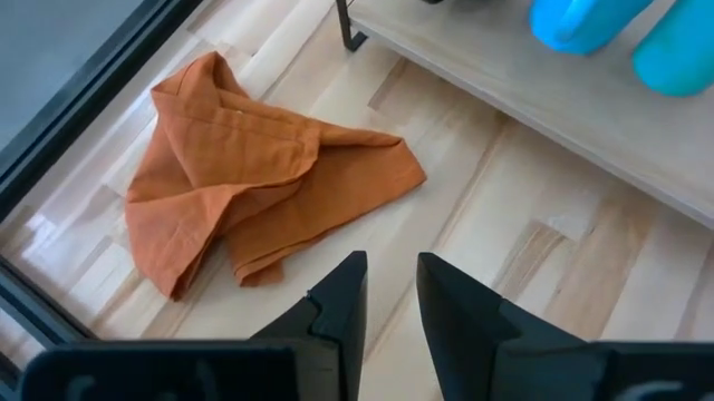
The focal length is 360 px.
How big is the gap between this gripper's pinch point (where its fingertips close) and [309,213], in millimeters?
215

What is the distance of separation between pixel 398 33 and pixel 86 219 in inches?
13.17

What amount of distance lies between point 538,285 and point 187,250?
28.5cm

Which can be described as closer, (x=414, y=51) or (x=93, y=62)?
(x=414, y=51)

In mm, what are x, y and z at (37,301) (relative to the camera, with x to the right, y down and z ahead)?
(-280, 85, 310)

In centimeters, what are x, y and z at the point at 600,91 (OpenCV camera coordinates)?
(19.3, -9.0, 28.7)

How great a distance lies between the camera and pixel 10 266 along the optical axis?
1.066 feet

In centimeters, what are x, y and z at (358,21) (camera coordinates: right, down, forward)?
(-0.1, -16.5, 32.5)

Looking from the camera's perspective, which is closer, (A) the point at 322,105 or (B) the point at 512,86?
(B) the point at 512,86

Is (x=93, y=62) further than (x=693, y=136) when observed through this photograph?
Yes

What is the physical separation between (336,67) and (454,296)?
0.33 m

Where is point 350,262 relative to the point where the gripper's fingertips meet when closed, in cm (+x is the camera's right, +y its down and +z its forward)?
(-1.3, -0.3, -1.2)

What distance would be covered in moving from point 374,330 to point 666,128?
27.7 centimetres

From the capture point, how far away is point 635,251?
296 millimetres

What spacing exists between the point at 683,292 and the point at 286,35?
427 mm

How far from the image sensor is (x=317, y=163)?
329 mm

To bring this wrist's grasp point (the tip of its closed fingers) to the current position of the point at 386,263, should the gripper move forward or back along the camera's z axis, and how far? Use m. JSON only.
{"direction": "forward", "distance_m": 0.199}

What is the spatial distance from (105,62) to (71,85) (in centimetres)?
4.0

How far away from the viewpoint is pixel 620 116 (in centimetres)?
28.0

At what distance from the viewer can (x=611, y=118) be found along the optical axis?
0.28m

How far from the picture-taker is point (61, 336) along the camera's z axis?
300mm

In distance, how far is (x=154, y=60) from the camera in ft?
1.25

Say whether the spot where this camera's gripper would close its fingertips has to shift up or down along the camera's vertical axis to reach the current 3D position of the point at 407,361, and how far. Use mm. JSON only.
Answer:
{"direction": "down", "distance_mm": 107}

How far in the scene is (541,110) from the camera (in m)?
0.29

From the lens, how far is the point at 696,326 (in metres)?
0.28
